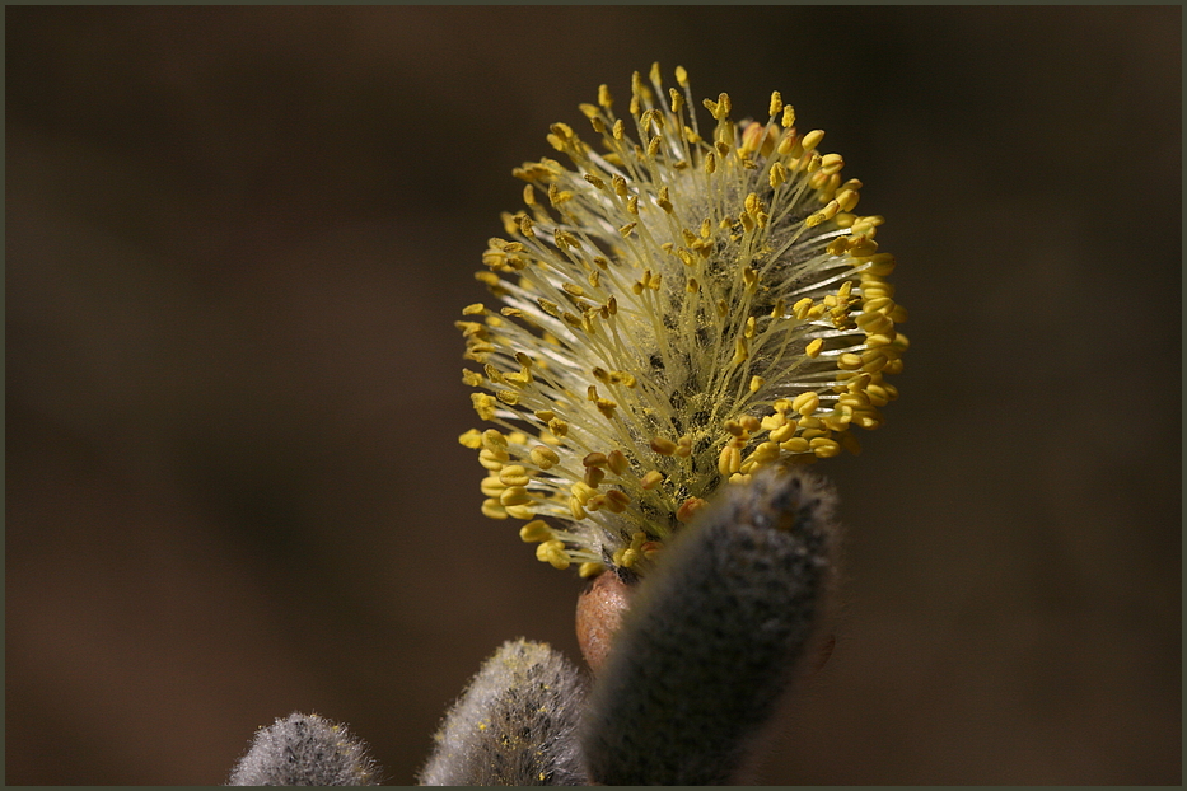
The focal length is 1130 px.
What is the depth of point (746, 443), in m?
0.069
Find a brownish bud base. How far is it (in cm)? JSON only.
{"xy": [601, 616], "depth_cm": 7.3}
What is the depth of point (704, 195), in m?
0.076
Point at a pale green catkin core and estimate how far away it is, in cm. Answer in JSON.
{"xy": [672, 322], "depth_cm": 7.4}
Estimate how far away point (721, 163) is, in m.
0.074
